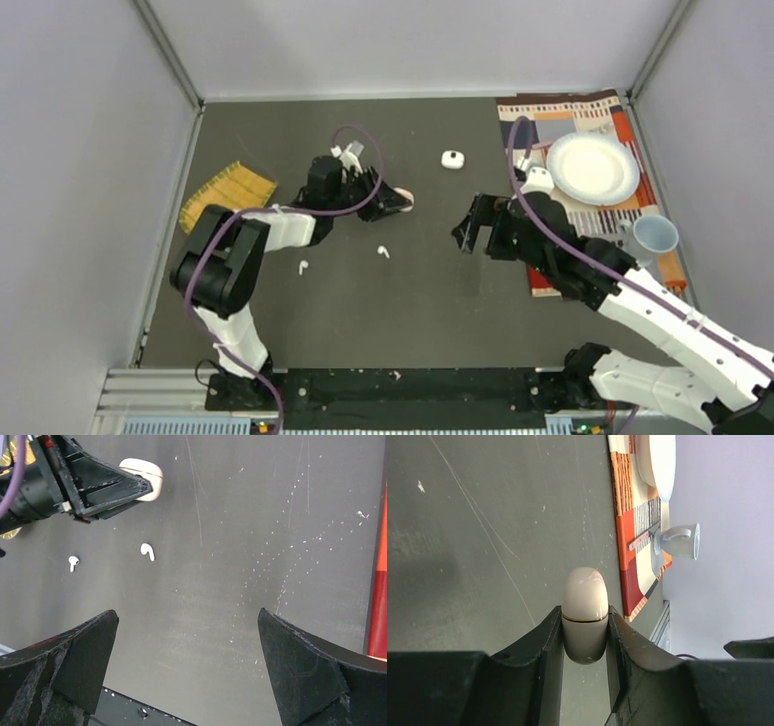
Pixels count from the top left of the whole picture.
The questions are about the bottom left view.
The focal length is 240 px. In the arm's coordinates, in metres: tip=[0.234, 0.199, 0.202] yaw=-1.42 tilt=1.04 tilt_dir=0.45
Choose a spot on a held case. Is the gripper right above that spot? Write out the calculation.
Held case: at (156, 483)
Where the gripper would land: (250, 609)
Gap right in the image: about -0.088 m
Gap up in the image: about 0.149 m
Image right, in the arm's axes = (cos(yaw), sin(yaw)) = (cos(-1.42), sin(-1.42)) = (0.150, -0.989)
Image up, in the arm's axes = (-sin(yaw), cos(yaw)) = (0.989, 0.150)
Move = gap right * image right + gap up * image up = -0.088 * (0.150, -0.989) + 0.149 * (0.989, 0.150) = (0.134, 0.109) m
Target = tip + move = (0.234, 0.199) + (0.134, 0.109) = (0.368, 0.308) m
Length of the move = sqrt(0.134^2 + 0.109^2) = 0.173 m
Lined up (within 0.02 m)? 0.173 >= 0.02, so no
